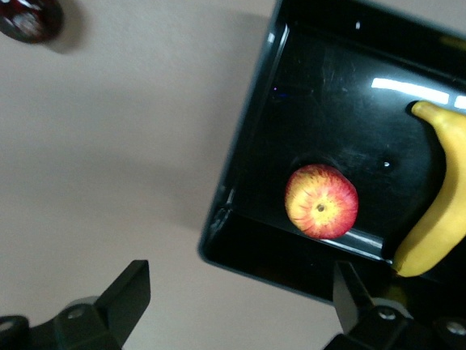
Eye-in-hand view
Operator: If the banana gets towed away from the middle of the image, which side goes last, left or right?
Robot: Left
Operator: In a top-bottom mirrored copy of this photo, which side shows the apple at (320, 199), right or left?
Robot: Right
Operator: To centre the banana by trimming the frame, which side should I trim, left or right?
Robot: Left
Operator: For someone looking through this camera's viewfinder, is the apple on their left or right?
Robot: Right
